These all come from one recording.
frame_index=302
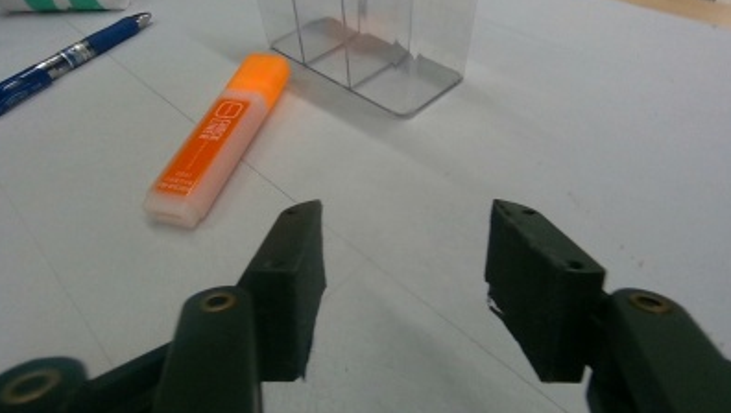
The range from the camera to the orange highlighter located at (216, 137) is 19.1 centimeters.
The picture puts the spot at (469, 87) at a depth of 23.8 centimeters.
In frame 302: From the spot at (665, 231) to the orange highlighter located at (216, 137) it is 20.4 centimeters.
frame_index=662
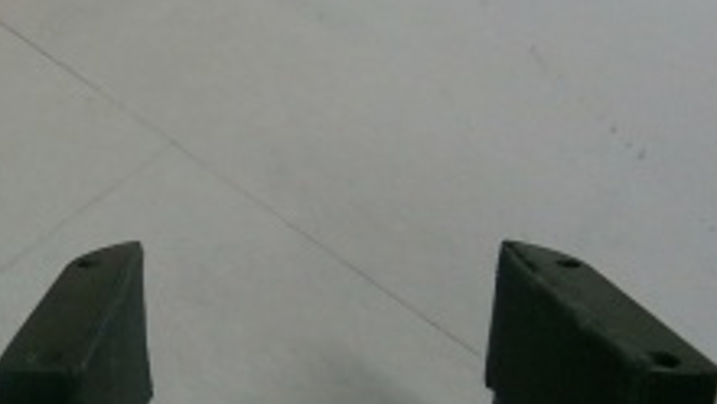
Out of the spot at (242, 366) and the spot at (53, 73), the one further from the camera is the spot at (53, 73).
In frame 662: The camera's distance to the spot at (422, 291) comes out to 14.4 centimeters.
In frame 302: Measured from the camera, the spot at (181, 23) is 31.0 centimeters away.
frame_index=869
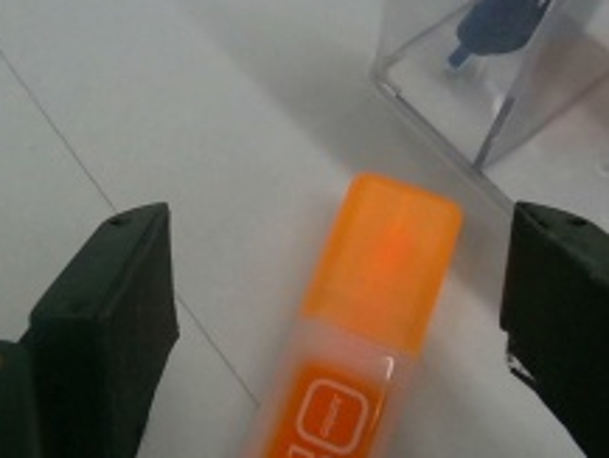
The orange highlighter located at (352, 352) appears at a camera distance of 12.1 centimeters.
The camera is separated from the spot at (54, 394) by 6.9 centimeters.
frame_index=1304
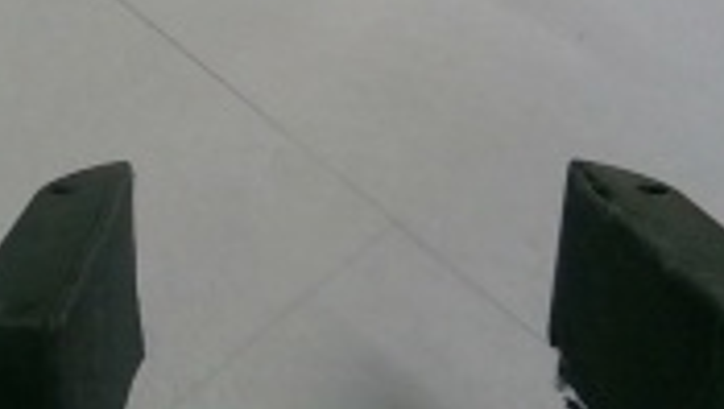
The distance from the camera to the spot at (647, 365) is 8.5 centimeters.
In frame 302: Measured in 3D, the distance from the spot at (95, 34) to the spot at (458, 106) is 25.6 centimeters.
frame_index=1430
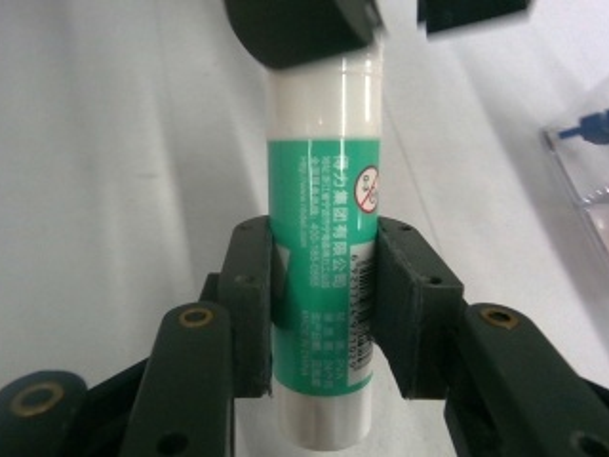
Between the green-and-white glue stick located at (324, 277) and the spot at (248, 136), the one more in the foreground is the green-and-white glue stick located at (324, 277).
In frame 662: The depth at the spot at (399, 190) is 16.1 centimeters.
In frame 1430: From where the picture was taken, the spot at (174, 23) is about 16.9 centimeters away.
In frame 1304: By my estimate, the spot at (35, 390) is 6.8 centimeters from the camera.
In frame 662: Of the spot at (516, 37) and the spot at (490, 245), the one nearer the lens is the spot at (490, 245).
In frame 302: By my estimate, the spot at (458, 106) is 22.6 centimeters from the camera.
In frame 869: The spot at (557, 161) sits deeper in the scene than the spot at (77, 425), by 8.8 centimeters.
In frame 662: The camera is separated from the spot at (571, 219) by 16.2 centimeters.
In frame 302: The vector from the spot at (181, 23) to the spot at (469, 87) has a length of 22.7 centimeters.
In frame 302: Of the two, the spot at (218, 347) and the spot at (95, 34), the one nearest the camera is the spot at (218, 347).
